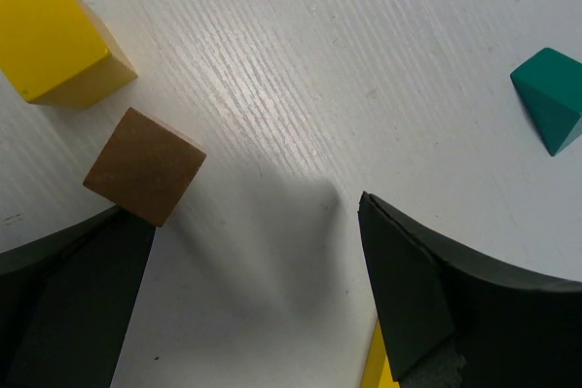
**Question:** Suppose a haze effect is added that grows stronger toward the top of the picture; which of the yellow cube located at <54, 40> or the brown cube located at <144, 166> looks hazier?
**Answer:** The yellow cube

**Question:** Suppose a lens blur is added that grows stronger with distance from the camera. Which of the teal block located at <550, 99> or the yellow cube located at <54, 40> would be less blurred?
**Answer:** The yellow cube

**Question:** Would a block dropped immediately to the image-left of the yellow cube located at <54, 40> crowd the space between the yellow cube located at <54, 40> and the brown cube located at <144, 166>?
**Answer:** No

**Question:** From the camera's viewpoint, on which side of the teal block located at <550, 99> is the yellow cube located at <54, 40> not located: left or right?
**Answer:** Right

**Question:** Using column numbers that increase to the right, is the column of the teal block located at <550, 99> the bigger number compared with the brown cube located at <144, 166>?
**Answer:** Yes

